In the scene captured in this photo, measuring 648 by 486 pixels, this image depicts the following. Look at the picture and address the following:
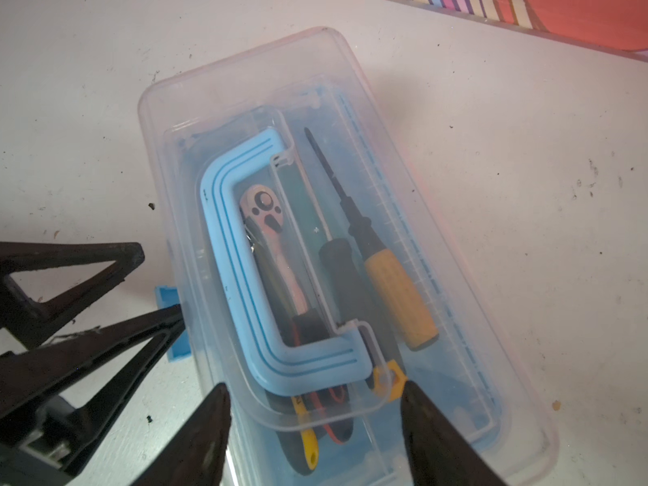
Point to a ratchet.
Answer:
(263,205)

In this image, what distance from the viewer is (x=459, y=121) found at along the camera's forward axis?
1.021 feet

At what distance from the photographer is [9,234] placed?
266 mm

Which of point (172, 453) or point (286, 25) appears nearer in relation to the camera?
point (172, 453)

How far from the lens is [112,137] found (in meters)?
0.299

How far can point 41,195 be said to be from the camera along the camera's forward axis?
278 millimetres

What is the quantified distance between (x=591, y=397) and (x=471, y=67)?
1.091ft

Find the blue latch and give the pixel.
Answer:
(182, 349)

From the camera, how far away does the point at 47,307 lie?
15.7 centimetres

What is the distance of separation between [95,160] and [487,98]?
447 mm

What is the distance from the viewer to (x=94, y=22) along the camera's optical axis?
1.144 ft

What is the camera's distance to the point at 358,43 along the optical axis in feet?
1.123

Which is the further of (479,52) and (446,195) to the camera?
(479,52)

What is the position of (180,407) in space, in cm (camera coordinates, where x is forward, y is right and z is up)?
(22.7, -12.3, -13.1)

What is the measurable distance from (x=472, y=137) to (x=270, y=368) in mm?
306

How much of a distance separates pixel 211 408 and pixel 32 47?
20.50 inches

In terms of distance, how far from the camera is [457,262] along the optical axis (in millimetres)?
266

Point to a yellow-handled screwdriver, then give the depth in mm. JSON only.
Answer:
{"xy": [396, 290], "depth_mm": 160}

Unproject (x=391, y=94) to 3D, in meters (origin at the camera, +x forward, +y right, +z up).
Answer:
(0.321, 0.077, 0.161)

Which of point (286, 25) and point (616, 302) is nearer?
point (616, 302)
